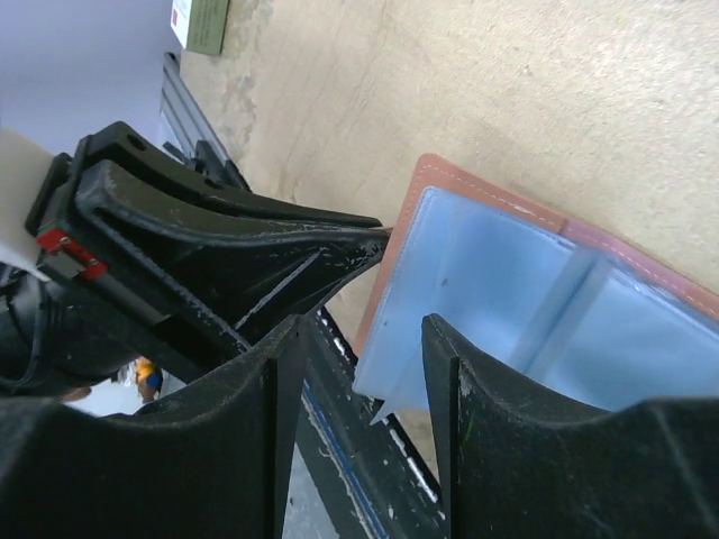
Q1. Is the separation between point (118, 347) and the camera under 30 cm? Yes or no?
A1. Yes.

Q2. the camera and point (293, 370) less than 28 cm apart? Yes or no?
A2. Yes.

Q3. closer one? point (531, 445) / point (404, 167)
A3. point (531, 445)

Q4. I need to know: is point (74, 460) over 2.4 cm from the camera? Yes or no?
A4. Yes.

